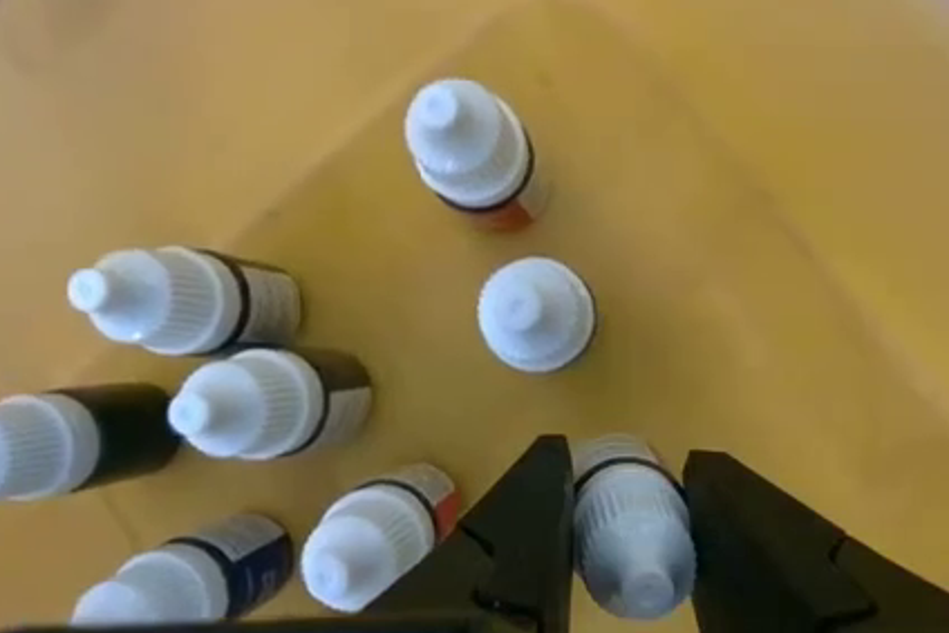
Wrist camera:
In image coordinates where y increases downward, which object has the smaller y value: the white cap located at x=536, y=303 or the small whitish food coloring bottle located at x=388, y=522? the white cap
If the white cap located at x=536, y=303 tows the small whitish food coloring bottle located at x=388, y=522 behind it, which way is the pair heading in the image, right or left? right
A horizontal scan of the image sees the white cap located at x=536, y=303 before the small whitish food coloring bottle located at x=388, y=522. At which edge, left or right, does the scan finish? left
